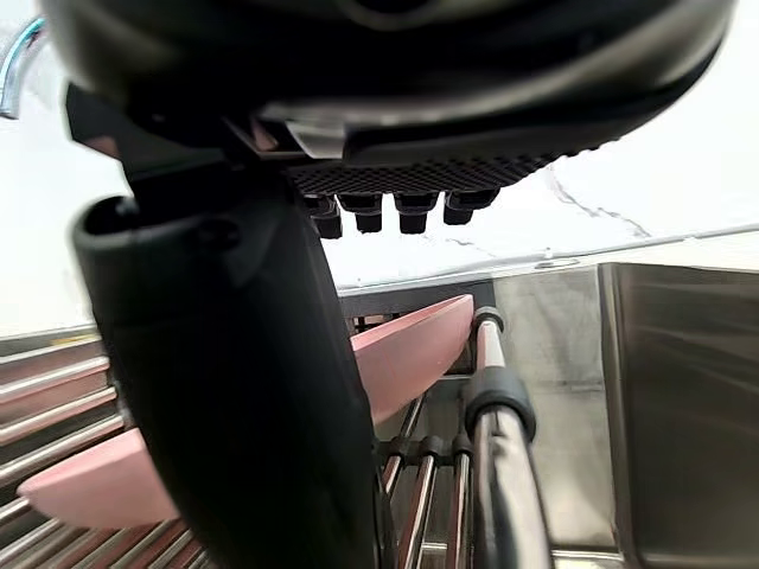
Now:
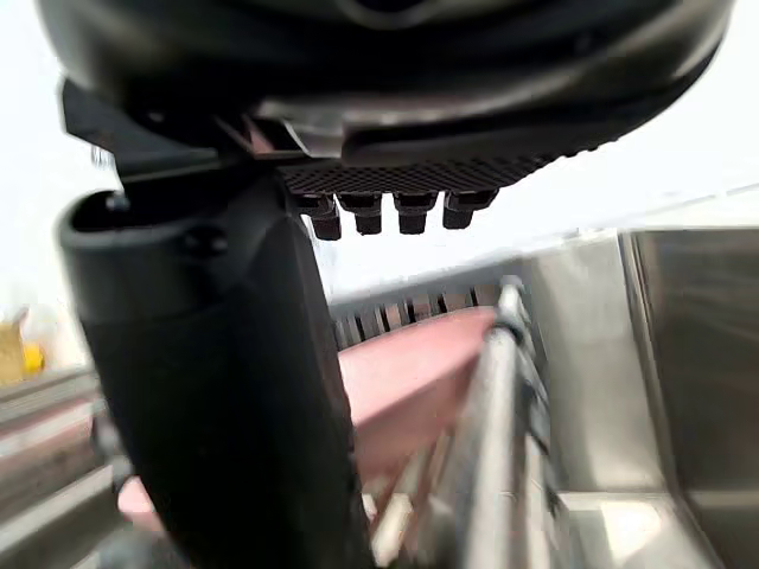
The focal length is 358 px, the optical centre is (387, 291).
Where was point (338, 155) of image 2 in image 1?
on the gripper
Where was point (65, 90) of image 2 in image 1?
on the gripper
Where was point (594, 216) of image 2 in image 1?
[563, 242]
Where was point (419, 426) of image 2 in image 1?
hidden
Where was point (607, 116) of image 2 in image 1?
on the gripper
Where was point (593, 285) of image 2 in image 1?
[567, 313]
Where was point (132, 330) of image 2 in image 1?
on the gripper
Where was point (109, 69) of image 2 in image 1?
on the gripper
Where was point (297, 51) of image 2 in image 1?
on the gripper
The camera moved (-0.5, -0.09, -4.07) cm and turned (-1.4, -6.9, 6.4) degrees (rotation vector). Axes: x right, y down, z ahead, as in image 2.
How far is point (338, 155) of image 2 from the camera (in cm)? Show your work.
Match in image 1: it moves with the camera, so can't triangulate
Depth by eye ≈ 6.1 cm
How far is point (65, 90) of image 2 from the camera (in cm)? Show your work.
Match in image 1: it moves with the camera, so can't triangulate
Depth by eye ≈ 4.7 cm
